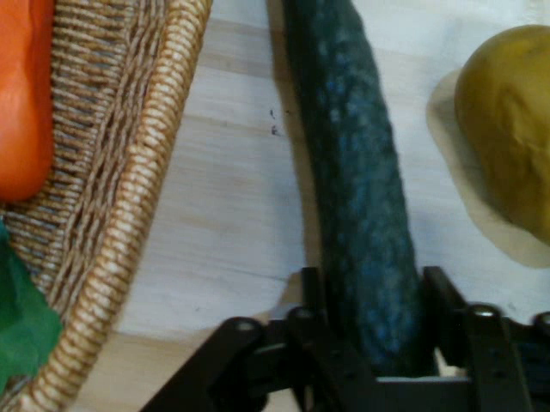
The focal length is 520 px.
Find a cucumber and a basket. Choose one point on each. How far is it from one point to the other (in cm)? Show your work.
Cucumber: pixel (375, 304), depth ≈ 15.2 cm
Basket: pixel (125, 55), depth ≈ 22.1 cm
Difference in the image plane ≈ 13.1 cm
Depth difference = 22.1 − 15.2 = 6.9 cm
Straight-line distance = √(difference in the image plane² + depth difference²) = √(13.1² + 6.9²) = 14.8 cm
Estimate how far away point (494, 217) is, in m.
0.218
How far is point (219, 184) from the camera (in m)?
0.218
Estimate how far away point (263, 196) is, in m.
0.217
